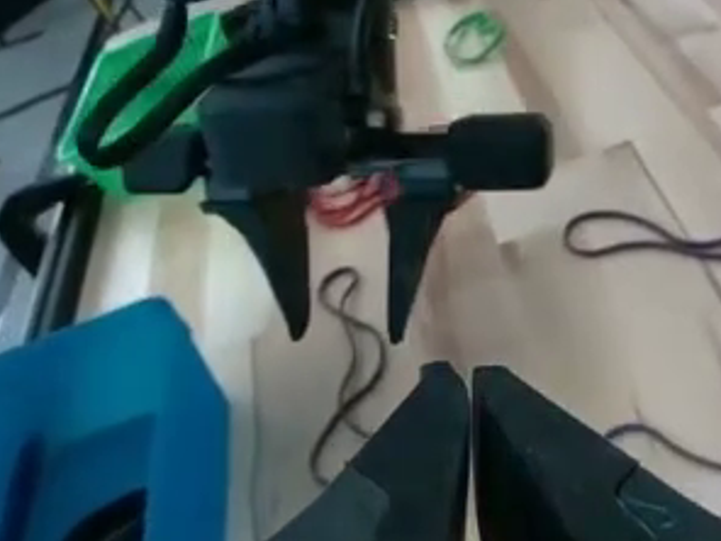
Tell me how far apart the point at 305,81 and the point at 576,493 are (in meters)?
0.24

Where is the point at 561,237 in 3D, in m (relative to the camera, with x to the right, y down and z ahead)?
(0.103, -0.017, 0.400)

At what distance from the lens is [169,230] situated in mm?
546

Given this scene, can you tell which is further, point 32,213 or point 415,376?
point 32,213

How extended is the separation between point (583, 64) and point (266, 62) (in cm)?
26.0

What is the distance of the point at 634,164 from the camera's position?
1.365ft

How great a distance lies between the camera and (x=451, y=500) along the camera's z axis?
0.07 m

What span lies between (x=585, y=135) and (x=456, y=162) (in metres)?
0.17

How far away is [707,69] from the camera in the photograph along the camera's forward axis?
0.44 m

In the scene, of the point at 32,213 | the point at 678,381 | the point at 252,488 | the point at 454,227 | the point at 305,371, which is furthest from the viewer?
the point at 32,213

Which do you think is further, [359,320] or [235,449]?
[359,320]

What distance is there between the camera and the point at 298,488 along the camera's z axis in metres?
0.36

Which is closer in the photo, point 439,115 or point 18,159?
point 439,115

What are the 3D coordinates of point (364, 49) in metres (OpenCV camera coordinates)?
(0.002, -0.085, 0.305)

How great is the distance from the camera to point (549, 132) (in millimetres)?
303

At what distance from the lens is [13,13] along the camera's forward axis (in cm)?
373.0

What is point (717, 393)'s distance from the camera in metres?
0.31

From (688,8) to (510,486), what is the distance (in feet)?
1.61

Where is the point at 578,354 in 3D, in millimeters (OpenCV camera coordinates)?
(98, 37, 349)

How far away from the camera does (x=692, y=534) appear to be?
60mm

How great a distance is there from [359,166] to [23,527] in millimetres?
250

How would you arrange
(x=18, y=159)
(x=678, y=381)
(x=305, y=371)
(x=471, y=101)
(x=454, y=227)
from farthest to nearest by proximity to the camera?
(x=18, y=159) > (x=471, y=101) > (x=454, y=227) > (x=305, y=371) > (x=678, y=381)

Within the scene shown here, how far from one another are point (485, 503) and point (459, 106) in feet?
1.47
